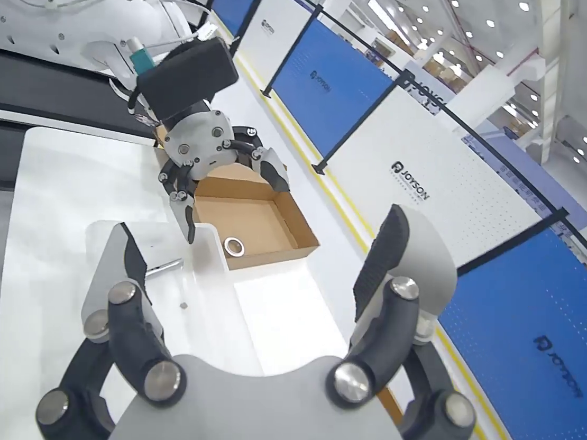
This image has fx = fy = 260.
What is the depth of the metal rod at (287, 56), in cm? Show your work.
Actual size ~ 93.7 cm
Endpoints: (264, 95), (319, 4)
Size in the image = sqrt((319 - 264)**2 + (95 - 4)**2) = 106 px
Depth = focal length * actual size / size in the image = 260 * 93.7 / 106 = 229.8 cm
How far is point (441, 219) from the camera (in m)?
1.540
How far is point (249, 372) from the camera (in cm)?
41.3
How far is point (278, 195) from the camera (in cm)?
75.1
